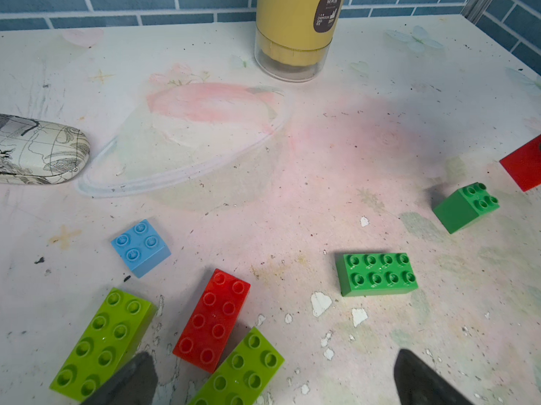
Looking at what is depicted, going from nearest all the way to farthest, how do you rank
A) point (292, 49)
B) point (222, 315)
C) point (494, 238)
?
1. point (222, 315)
2. point (494, 238)
3. point (292, 49)

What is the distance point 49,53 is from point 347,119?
0.412 meters

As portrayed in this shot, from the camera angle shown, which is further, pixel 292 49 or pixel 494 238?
pixel 292 49

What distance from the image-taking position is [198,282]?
0.211 metres

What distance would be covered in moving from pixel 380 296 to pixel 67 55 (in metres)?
0.479

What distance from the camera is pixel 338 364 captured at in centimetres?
19.0

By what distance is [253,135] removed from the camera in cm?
30.8

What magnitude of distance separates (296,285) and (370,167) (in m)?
0.172

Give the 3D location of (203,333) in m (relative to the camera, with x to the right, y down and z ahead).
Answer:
(-0.048, 0.090, 0.175)

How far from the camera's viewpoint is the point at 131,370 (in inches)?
3.08

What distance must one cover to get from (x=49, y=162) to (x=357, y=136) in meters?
0.333

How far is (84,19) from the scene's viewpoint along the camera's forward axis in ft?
1.306

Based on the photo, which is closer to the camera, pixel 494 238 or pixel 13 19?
pixel 494 238

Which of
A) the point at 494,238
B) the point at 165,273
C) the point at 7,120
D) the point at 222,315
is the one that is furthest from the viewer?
the point at 494,238

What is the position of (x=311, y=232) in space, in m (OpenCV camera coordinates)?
(0.042, 0.030, 0.248)

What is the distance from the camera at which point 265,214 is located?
253mm

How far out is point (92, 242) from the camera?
218 millimetres

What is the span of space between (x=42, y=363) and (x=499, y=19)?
989 mm

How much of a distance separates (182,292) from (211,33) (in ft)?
1.297

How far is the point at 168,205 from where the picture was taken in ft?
0.804

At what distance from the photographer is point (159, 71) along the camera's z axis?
35.2 centimetres

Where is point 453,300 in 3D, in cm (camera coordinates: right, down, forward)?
(17.6, 8.9, 22.9)

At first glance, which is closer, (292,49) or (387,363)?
(387,363)
